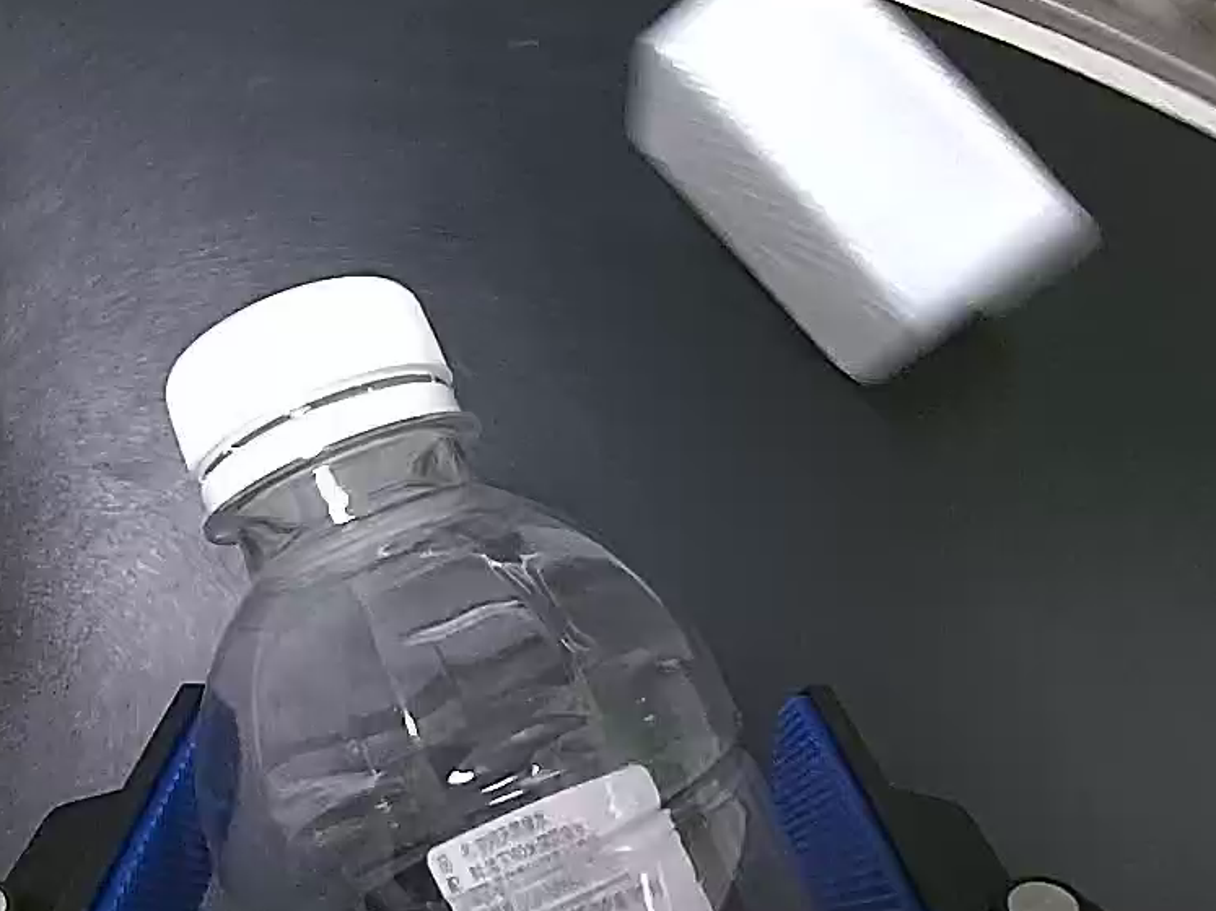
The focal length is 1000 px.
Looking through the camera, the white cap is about 11 cm away.
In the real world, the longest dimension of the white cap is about 3 cm.
